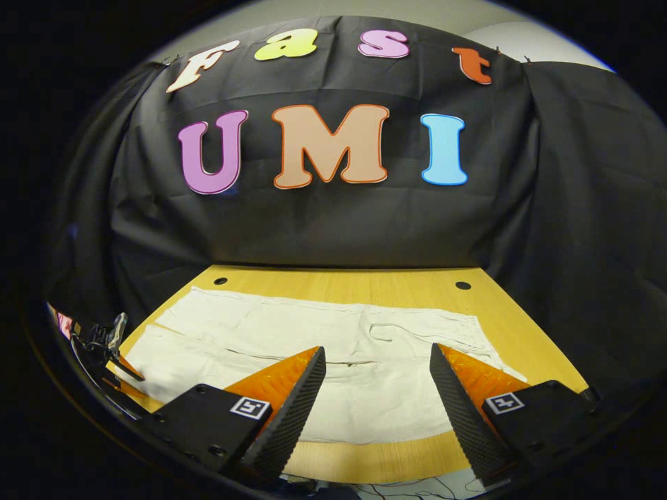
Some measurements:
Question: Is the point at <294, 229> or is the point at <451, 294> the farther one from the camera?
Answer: point at <294, 229>

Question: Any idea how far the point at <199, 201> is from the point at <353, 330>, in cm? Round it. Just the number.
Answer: 67

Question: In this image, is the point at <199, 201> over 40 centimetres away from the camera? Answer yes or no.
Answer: yes

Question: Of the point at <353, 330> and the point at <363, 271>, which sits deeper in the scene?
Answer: point at <363, 271>

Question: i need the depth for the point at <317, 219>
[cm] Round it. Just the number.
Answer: 69

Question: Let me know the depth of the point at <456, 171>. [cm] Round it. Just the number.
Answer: 60

